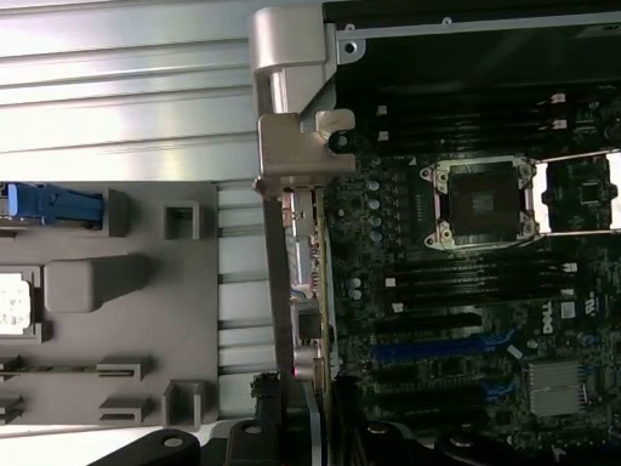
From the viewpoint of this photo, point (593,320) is 41.3 centimeters away.
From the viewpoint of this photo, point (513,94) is 40.5 centimeters away.
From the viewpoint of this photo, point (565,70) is 37.5 centimeters away.
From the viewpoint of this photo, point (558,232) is 41.0 centimeters away.
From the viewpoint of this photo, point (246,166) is 40.8 centimeters away.
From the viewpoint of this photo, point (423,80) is 38.1 centimeters away.
